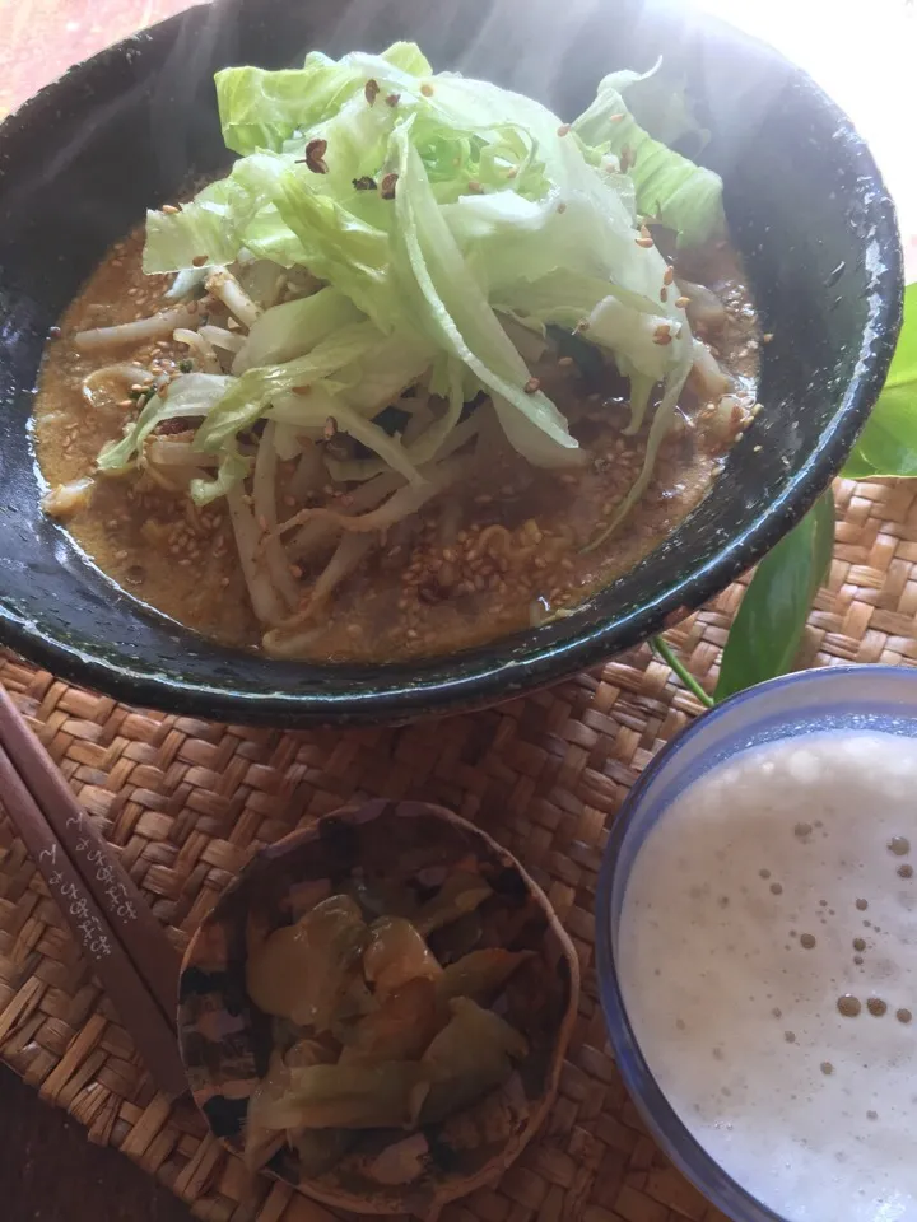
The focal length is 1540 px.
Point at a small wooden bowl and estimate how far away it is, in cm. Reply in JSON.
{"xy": [282, 896], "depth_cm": 34.5}
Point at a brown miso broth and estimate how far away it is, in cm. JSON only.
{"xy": [422, 556], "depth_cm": 35.0}
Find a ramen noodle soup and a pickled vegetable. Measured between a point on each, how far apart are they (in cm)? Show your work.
Ramen noodle soup: pixel (401, 364), depth ≈ 33.6 cm
Pickled vegetable: pixel (349, 1097), depth ≈ 32.3 cm
Difference in the image plane ≈ 15.6 cm
Depth difference = 33.6 - 32.3 = 1.3 cm
Distance = √(difference in the image plane² + depth difference²) = √(15.6² + 1.3²) = 15.7 cm
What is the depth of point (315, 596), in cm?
34.5
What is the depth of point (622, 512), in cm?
34.8
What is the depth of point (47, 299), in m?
0.406
